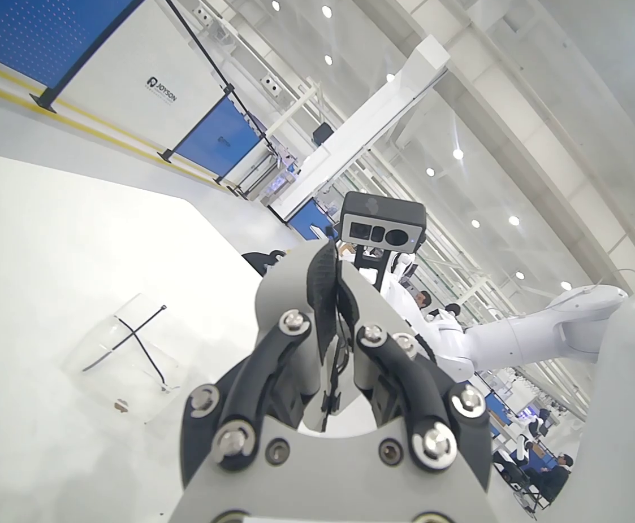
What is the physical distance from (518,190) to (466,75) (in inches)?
84.39

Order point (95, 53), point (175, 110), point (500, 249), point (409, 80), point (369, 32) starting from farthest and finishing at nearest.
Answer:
point (500, 249), point (369, 32), point (409, 80), point (175, 110), point (95, 53)

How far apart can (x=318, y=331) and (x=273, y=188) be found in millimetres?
5181

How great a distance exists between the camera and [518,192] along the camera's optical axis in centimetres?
430.8

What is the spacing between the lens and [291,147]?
527.4 centimetres

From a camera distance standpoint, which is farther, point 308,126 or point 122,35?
point 308,126

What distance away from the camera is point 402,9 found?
3.37m

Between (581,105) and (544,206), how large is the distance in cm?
175.9

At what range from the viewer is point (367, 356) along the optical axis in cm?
8.1

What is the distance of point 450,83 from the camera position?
12.745 feet

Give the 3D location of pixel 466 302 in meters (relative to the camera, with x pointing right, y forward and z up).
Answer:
(3.154, 5.532, -0.873)

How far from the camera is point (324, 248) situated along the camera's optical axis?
0.11m

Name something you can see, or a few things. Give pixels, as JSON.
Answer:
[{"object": "clear plastic holder", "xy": [97, 382]}]

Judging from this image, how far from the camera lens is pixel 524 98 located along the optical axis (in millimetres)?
3260

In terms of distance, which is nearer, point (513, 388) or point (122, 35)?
point (122, 35)

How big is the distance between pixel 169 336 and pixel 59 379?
0.14m

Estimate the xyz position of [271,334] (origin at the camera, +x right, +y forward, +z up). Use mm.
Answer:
(-14, 85, -23)

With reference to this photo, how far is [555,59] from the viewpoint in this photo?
2654mm
